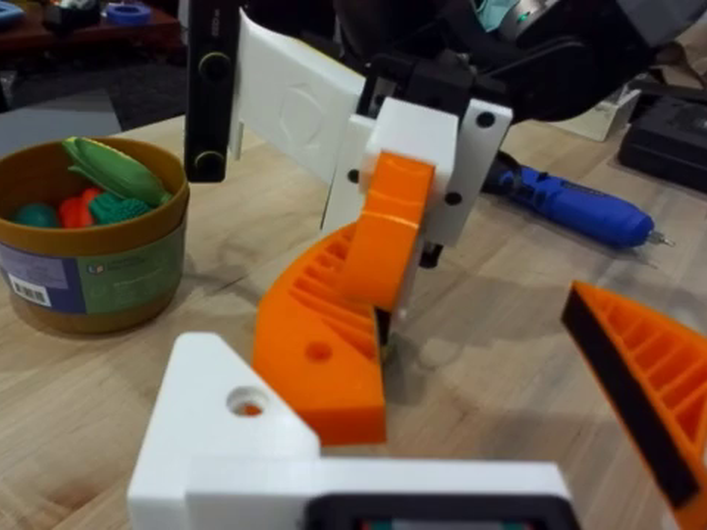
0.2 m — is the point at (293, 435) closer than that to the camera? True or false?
true
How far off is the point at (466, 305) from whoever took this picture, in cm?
Depth: 45.2 cm.
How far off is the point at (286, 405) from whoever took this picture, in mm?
94 mm, roughly.
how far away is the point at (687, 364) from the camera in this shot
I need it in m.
Maybe 0.113 m.
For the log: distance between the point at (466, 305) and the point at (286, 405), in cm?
My estimate is 37.3 cm.
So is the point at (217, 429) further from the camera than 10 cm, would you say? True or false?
false
